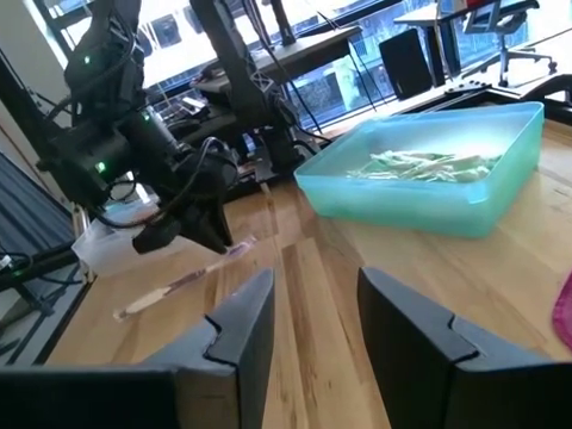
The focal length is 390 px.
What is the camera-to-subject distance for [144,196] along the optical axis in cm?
69.6

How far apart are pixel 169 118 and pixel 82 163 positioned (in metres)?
0.89

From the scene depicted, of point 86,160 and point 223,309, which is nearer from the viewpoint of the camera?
point 223,309

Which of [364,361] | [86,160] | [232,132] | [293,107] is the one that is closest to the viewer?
[364,361]

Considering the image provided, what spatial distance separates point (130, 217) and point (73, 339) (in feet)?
0.81

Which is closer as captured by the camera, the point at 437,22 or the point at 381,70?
the point at 437,22

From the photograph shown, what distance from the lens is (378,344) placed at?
88mm

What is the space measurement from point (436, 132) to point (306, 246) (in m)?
0.25

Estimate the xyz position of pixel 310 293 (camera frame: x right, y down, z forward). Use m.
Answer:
(0.025, 0.082, 0.401)

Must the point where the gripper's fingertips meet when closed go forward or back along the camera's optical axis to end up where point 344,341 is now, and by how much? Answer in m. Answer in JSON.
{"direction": "forward", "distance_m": 0.220}

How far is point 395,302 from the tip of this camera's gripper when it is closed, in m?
0.03

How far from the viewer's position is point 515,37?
11.183ft

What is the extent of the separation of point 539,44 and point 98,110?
4159 mm

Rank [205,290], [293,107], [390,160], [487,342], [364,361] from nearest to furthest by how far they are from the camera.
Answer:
[487,342]
[364,361]
[205,290]
[390,160]
[293,107]

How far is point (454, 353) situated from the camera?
2.37 inches

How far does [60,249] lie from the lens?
76.0 cm

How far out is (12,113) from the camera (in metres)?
0.60

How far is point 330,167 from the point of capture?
1.846 feet

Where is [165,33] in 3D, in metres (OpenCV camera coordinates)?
(-1.020, -1.524, 3.244)

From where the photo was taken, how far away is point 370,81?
3.44 meters

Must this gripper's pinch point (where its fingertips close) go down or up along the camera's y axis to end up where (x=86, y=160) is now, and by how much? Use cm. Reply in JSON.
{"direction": "up", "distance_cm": 7.0}

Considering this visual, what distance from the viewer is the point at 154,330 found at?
0.44 m

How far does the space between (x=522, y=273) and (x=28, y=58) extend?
12.244 ft

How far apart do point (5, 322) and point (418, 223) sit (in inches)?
122.63

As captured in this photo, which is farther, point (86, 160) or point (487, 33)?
point (487, 33)

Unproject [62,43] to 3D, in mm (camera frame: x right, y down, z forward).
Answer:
(-1847, -1414, 3166)

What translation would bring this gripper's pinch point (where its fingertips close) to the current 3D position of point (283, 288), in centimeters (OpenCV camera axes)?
(-1.4, 6.3, 31.4)
